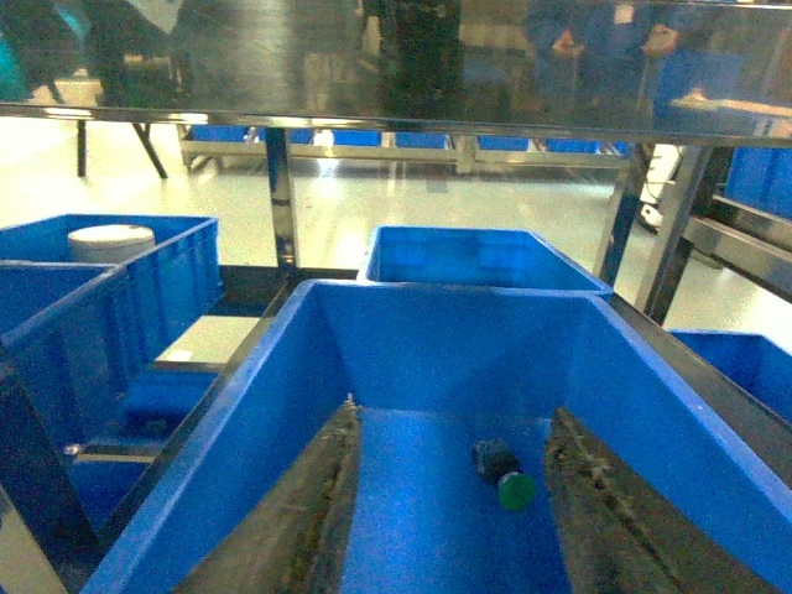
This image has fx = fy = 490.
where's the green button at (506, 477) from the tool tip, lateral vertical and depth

Right: 8.6 centimeters, down: 31.1 centimeters and forward: 25.5 centimeters

